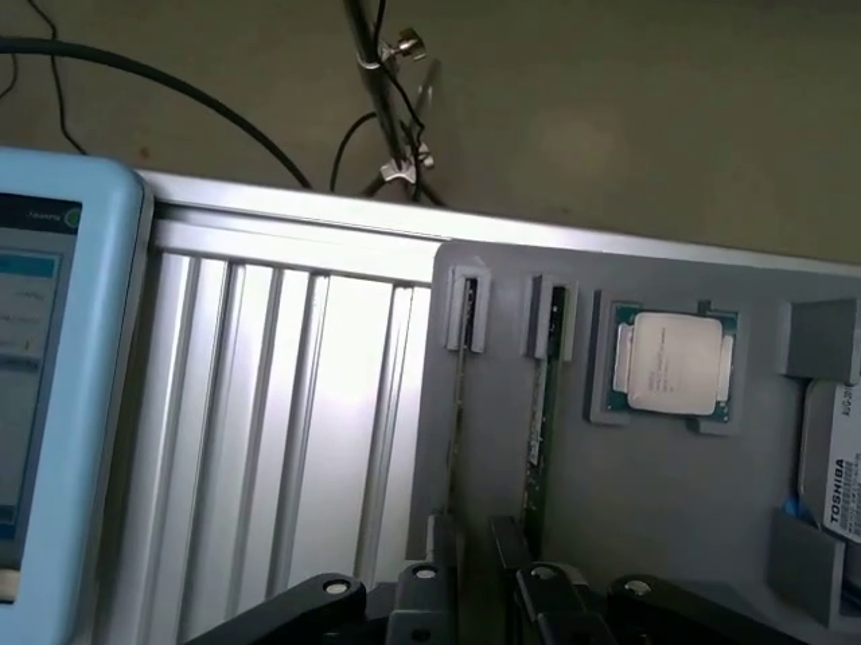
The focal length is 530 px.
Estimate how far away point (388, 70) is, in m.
0.426
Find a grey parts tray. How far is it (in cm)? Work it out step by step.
Position in the image: (670, 497)
Endpoints: (419, 419), (797, 456)
Apparent span = sqrt((797 - 419)^2 + (456 - 419)^2) = 380 px
True span ≈ 17.0 cm
Depth = focal length * true span / apparent span = 530 * 17.0 / 380 = 23.7 cm
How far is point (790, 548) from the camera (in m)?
0.221
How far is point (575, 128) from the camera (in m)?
1.083
